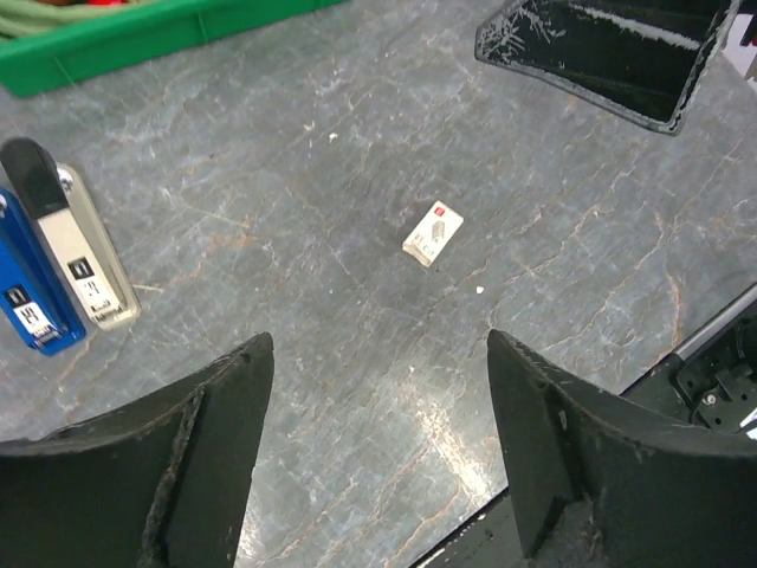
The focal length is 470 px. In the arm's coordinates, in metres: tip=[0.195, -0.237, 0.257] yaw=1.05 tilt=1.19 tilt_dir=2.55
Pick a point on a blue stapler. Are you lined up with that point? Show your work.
Blue stapler: at (36, 301)
Going straight down, the gripper lands at: (332, 402)
Gap right in the picture ≈ -0.216 m
Gap up in the picture ≈ 0.065 m
Picture right, in the arm's axes = (cos(yaw), sin(yaw)) = (cos(1.05), sin(1.05)) = (0.498, 0.867)
Picture up, in the arm's axes = (-sin(yaw), cos(yaw)) = (-0.867, 0.498)
Move = gap right * picture right + gap up * picture up = -0.216 * (0.498, 0.867) + 0.065 * (-0.867, 0.498) = (-0.164, -0.155) m
Target = tip + move = (0.195, -0.237) + (-0.164, -0.155) = (0.031, -0.392) m
Distance to move = sqrt((-0.164)^2 + (-0.155)^2) = 0.226 m
Lined up (within 0.02 m)? 0.226 >= 0.02, so no
